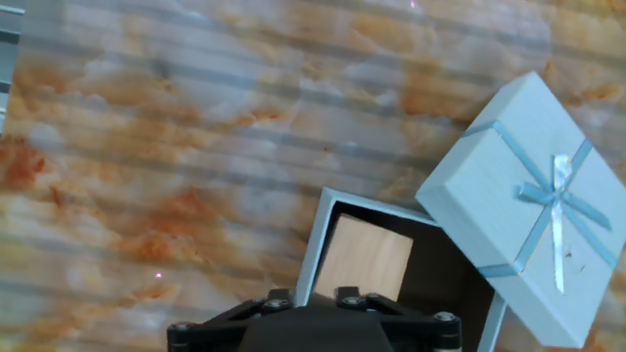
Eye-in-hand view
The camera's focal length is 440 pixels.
> How far away from the viewer does the spot at pixel (583, 66) sit? [m] Just the number.
0.389
> How far is the spot at pixel (514, 166) from me, looking through this camera? [m] Just the number.
0.316
> Checking: how far is the spot at pixel (514, 166) from the spot at pixel (583, 66)? [m] Just the number.
0.150
> does the spot at pixel (56, 163) exceed 0.28 m in distance from the camera
Reply YES or NO.
YES
> how far away is the spot at pixel (151, 86) from the camera in this shot
[m] Just the number.
0.358
> I'd like the distance from the camera to the spot at pixel (569, 35). [m] Just the number.
0.386
> Estimate the real-world distance between the spot at pixel (588, 136) and the spot at pixel (56, 163). [m] Just the number.
0.454
> Report the depth value at the spot at pixel (382, 176). [m] Just the number.
0.381
